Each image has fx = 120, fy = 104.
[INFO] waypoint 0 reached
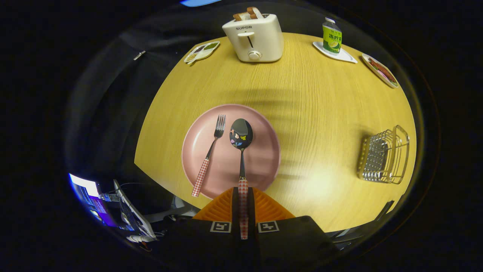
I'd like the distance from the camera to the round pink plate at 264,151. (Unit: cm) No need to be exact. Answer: about 23 cm
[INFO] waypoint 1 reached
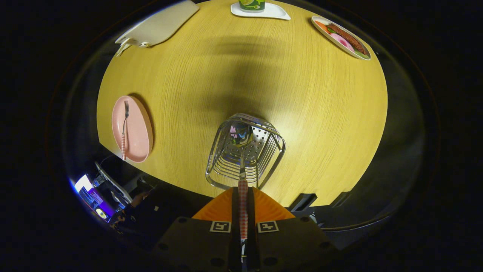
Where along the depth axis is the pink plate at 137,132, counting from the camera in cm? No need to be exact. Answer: about 25 cm
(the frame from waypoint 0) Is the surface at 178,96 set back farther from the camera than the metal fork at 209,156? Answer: yes
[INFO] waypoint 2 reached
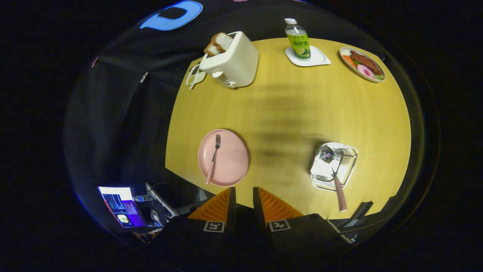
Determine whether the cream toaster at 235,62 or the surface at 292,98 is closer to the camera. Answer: the cream toaster at 235,62
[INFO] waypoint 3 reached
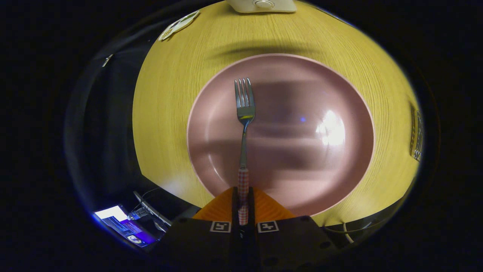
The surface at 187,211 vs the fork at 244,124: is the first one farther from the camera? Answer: yes
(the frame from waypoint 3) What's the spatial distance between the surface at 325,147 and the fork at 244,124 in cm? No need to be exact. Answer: about 10 cm
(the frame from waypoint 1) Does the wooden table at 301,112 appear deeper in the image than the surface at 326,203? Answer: no
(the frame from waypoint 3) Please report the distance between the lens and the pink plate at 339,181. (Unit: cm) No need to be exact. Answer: about 11 cm
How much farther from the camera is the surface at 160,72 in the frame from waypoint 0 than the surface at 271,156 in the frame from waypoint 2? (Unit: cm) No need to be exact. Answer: 28 cm
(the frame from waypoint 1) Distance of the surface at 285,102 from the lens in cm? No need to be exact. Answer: about 20 cm
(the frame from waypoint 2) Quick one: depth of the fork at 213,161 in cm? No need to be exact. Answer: about 43 cm
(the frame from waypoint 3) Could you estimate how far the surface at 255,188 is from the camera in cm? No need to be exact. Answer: about 13 cm
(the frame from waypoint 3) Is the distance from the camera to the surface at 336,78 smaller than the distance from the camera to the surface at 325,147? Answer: yes
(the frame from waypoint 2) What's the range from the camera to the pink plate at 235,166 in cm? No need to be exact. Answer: about 40 cm
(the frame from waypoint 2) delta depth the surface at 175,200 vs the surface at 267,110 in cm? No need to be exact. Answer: about 61 cm
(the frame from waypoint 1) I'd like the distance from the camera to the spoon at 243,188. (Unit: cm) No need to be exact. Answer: about 12 cm
